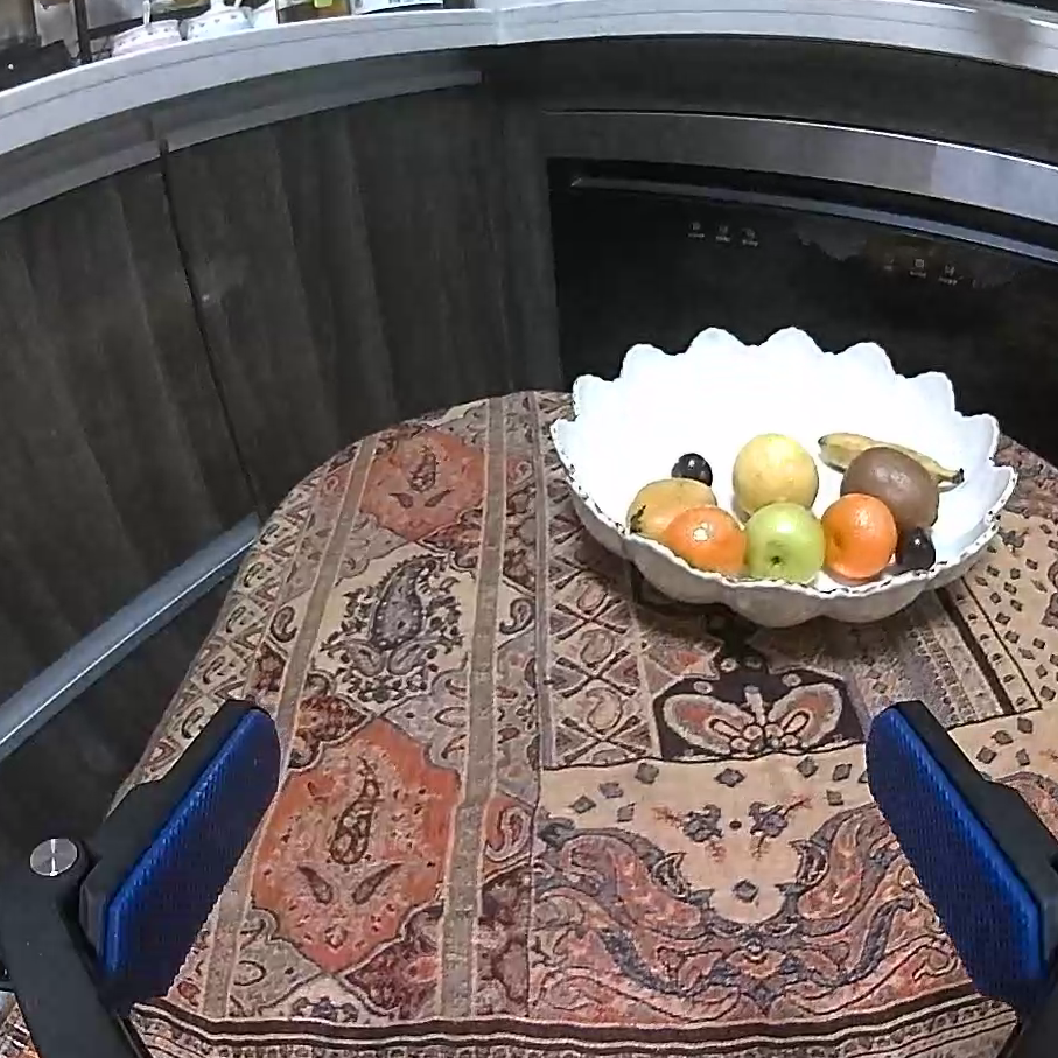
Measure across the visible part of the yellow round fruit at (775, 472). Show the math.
Actual size ≈ 5.1 cm
Edge pixels: (733, 478), (816, 467)
Size in pixels = √((816 - 733)² + (478 - 467)²) = 84 px
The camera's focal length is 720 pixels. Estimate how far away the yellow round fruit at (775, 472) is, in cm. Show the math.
Depth = focal length · actual size / size in pixels = 720 · 5.1 / 84 = 43.7 cm
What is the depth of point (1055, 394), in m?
0.529
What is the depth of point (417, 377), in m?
0.705
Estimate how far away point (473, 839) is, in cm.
28.2
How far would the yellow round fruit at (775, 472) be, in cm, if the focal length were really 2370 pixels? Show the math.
Depth = focal length · actual size / size in pixels = 2370 · 5.1 / 84 = 143.9 cm
